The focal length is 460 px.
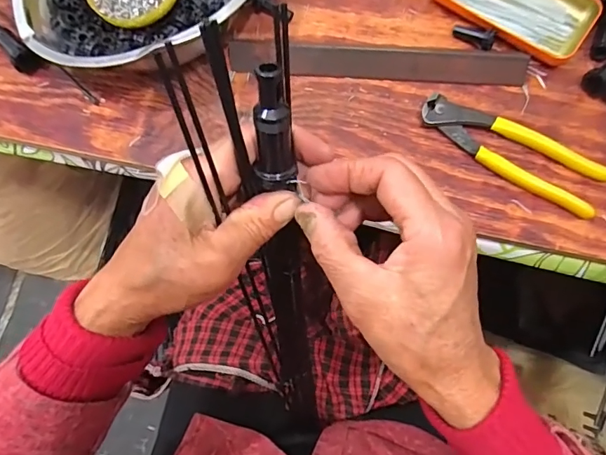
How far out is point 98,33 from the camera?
436 mm

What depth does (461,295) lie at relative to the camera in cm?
21.4

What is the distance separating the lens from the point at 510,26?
16.72 inches

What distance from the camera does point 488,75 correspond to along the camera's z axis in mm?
408

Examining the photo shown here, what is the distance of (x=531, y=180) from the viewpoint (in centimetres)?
37.5

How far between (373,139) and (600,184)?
199 mm

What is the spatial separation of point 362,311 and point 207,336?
0.365 meters

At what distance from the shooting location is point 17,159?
2.749ft

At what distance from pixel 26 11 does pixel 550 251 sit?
1.620ft

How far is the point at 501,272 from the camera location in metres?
1.114

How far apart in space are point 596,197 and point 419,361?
10.58 inches

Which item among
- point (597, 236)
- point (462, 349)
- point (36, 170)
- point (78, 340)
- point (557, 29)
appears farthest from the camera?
point (36, 170)

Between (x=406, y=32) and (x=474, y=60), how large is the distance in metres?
0.070

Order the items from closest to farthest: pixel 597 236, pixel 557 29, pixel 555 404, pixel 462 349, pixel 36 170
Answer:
pixel 462 349
pixel 597 236
pixel 557 29
pixel 555 404
pixel 36 170

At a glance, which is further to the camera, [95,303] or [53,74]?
[53,74]

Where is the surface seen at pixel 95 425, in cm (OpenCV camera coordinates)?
(-12.8, 12.2, 28.9)

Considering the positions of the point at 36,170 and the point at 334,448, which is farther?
the point at 36,170

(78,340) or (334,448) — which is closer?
(78,340)

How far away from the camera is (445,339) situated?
0.214 metres

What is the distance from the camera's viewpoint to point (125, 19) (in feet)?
1.365

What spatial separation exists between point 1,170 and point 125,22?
0.566 m

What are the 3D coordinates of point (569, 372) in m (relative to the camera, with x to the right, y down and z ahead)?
(0.380, 0.207, 0.631)

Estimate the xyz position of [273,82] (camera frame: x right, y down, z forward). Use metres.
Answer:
(-0.013, -0.066, 0.210)
